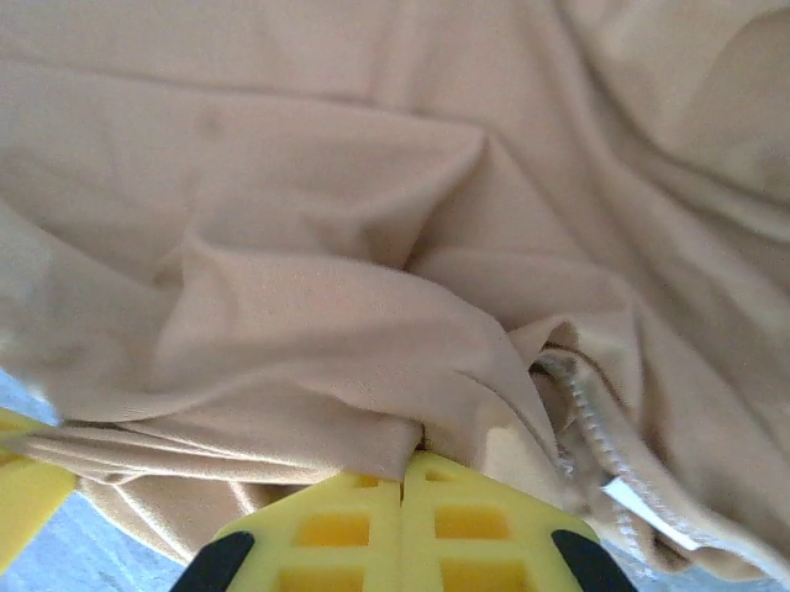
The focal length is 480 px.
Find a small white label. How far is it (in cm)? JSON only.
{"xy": [615, 487], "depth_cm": 12.2}
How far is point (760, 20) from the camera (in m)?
0.125
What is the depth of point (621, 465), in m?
0.119
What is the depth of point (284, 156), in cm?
16.4
